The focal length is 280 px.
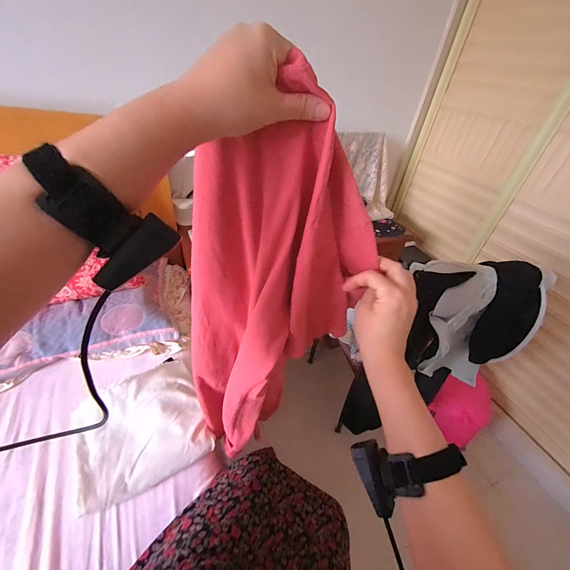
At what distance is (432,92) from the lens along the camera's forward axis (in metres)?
1.414

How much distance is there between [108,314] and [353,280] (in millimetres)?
783

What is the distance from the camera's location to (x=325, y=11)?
3.365 feet

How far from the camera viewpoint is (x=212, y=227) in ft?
1.080

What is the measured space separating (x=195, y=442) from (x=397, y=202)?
1.685 meters

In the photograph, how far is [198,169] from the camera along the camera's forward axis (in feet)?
0.973

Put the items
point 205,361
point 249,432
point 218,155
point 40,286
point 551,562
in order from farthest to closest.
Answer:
point 551,562
point 249,432
point 205,361
point 218,155
point 40,286

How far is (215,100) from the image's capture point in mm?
207

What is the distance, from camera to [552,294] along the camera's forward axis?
3.661 feet

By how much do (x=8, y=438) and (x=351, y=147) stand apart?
1520 mm

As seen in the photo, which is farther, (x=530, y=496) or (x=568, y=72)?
(x=530, y=496)

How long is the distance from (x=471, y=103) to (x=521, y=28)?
0.878ft

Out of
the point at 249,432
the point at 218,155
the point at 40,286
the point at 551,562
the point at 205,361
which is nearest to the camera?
the point at 40,286

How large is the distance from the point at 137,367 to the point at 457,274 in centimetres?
88.5

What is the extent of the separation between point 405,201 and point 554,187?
73.9cm

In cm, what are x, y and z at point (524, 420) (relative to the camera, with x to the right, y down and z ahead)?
(109.0, 61.5, 125.2)

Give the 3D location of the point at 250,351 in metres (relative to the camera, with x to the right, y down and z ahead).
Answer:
(-0.050, 0.095, 0.397)

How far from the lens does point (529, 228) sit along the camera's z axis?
3.748 ft

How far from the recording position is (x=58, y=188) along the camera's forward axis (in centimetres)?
17.3

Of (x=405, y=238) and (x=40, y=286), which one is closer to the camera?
(x=40, y=286)

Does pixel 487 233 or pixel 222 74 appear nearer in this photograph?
pixel 222 74

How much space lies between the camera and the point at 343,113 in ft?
4.240

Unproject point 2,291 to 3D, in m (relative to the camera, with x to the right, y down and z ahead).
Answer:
(-0.187, 0.004, 0.182)
